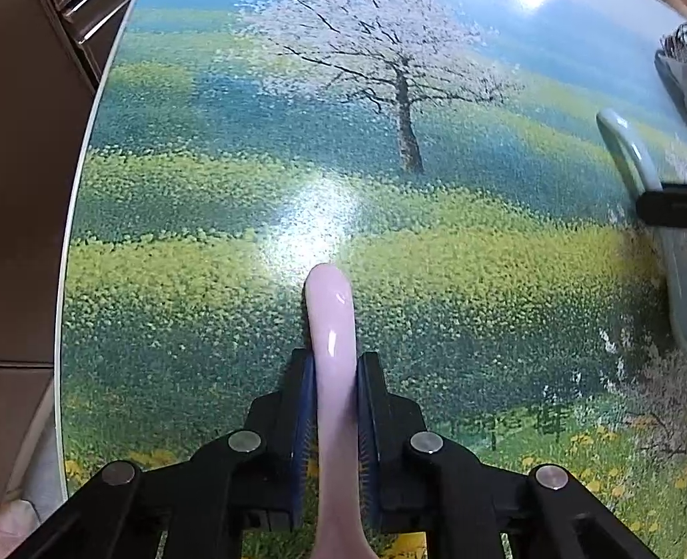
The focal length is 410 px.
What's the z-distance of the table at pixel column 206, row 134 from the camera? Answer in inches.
5.4
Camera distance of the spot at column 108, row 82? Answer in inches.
5.2
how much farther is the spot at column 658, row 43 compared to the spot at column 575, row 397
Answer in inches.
3.1
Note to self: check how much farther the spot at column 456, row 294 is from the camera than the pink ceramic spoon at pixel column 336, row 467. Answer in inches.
1.3
